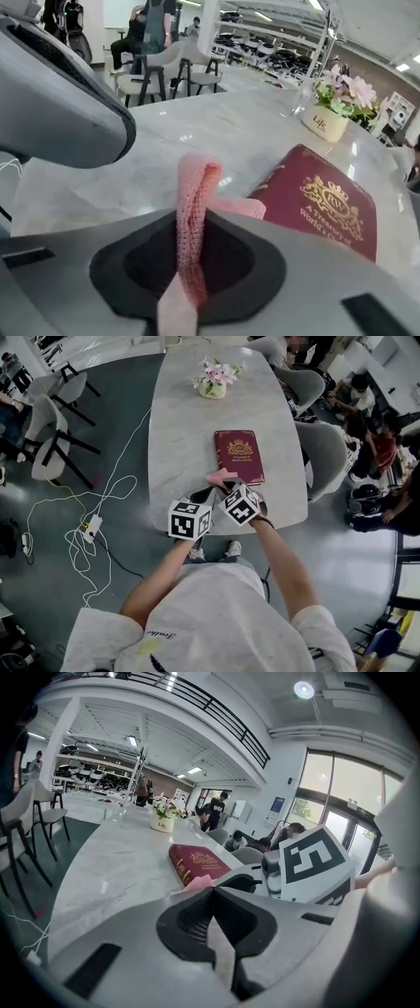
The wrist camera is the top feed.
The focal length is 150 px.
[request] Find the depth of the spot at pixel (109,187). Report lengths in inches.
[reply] About 6.2 inches from the camera.
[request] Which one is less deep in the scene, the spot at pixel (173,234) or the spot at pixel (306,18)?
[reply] Looks like the spot at pixel (173,234).
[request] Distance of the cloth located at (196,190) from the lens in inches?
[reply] Somewhere near 3.7 inches.
